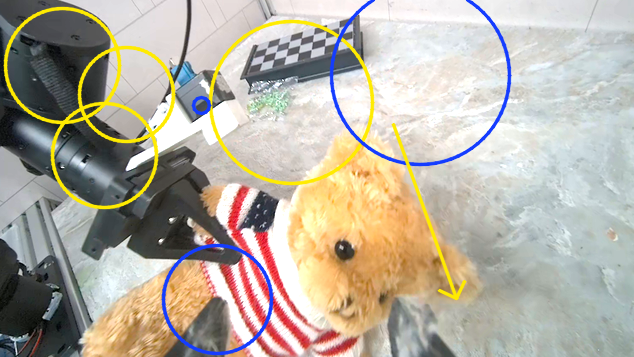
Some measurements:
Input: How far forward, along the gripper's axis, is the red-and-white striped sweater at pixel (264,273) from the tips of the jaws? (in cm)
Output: 9.5
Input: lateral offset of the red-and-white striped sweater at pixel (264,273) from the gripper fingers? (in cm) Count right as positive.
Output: -2.8
